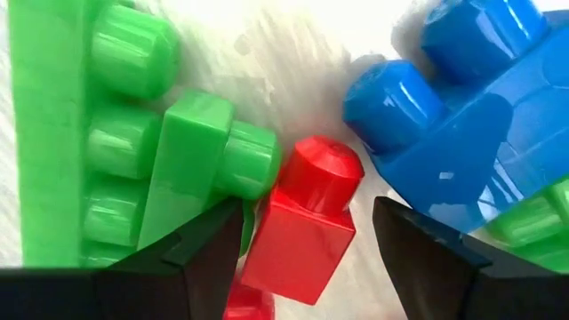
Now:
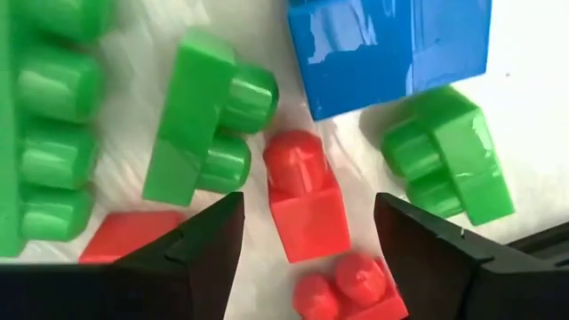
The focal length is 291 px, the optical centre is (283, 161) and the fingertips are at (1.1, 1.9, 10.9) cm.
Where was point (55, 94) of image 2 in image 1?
[119, 151]
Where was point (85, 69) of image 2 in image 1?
[148, 126]
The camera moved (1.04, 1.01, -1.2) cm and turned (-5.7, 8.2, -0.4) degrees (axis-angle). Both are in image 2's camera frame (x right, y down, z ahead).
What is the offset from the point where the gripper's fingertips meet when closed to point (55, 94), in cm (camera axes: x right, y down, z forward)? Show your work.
Same point in image 1: (119, 151)
Lens distortion: small
Corrected for the turn = (119, 151) rotated by (5.7, -8.2, 0.4) degrees = (57, 118)
Parallax in y = 118 - 94 = 24 px
Pixels from centre = 118 - 161 = -43 px
Depth = (focal length * move down - pixels from centre * move ahead) / parallax = (291 * 1.01 - (-43) * (-1.2)) / 24 = (293.91 - 51.6) / 24 = 242.31 / 24 = 10.1 cm
Right of the camera ≈ -8.1 cm
Down from the camera ≈ -2.3 cm
Offset = (right, down, depth) - fingertips = (-8.1, -2.3, 10.1) - (1.1, 1.9, 10.9) = (-9.2, -4.2, -0.8) cm
Between the fingers? no
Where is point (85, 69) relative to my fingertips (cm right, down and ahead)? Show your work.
Same point in image 1: (148, 126)
Lens distortion: small
Corrected for the turn = (148, 126) rotated by (5.7, -8.2, 0.4) degrees = (91, 91)
Parallax in y = 91 - 69 = 22 px
Pixels from centre = 91 - 161 = -70 px
Depth = (focal length * move down - pixels from centre * move ahead) / parallax = (291 * 1.01 - (-70) * (-1.2)) / 22 = (293.91 - 84) / 22 = 209.91 / 22 = 9.5 cm
Right of the camera = (x - centre x) * depth / focal length = (85 - 283) * 9.5 / 291 = -6.5 cm
Down from the camera = (y - centre y) * depth / focal length = (69 - 161) * 9.5 / 291 = -3.0 cm
Offset = (right, down, depth) - fingertips = (-6.5, -3.0, 9.5) - (1.1, 1.9, 10.9) = (-7.6, -4.9, -1.4) cm
Between the fingers? no
